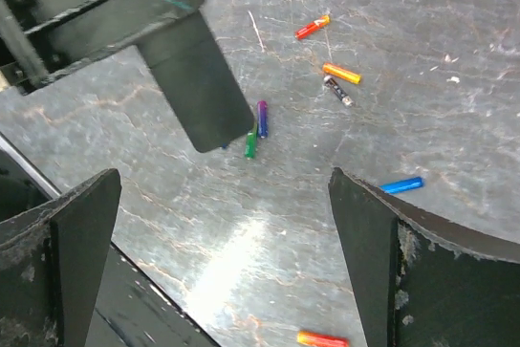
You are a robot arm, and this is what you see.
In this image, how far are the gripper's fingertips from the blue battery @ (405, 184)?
264 mm
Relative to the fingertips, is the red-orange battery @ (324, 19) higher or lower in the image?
higher
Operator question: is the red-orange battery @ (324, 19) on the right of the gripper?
yes
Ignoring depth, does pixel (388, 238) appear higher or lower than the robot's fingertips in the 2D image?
lower
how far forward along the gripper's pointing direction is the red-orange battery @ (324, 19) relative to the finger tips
300 mm
